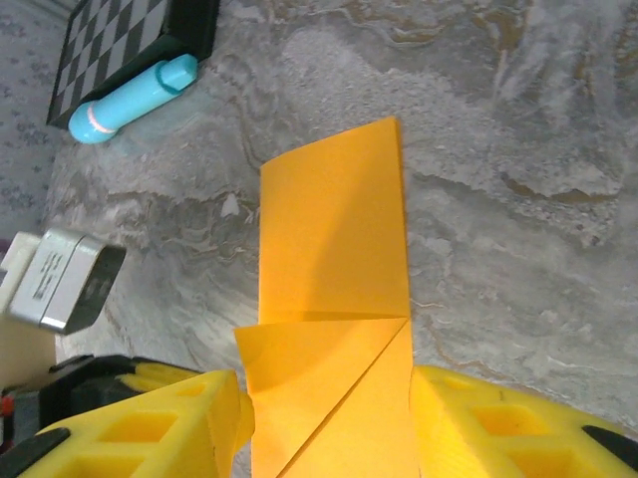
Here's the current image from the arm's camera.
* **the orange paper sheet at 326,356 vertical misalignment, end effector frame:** down 6.7 cm
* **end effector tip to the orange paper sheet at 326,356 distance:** 10.8 cm
